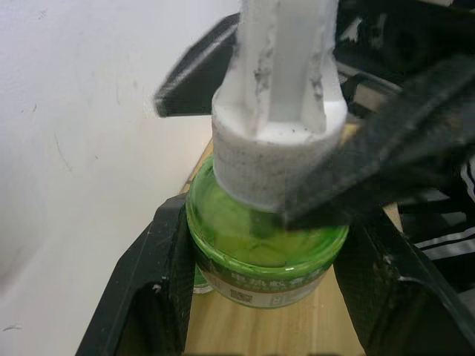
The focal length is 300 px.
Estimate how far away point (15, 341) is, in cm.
20.2
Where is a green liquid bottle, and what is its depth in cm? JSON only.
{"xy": [261, 265], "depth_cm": 6.3}
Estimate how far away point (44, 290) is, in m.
0.219
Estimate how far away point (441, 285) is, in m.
0.056
